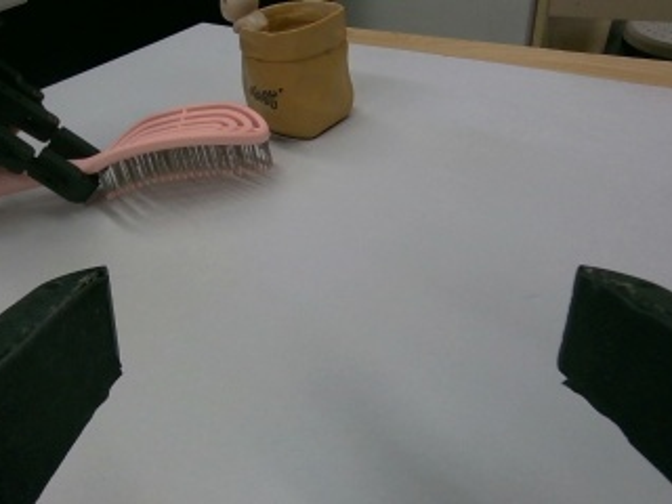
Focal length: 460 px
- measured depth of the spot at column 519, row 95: 0.35 m
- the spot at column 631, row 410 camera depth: 0.08 m
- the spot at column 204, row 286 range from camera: 0.23 m
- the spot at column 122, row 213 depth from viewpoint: 0.29 m
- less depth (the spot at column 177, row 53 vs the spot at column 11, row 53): the spot at column 177, row 53
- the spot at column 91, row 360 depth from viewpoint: 0.08 m
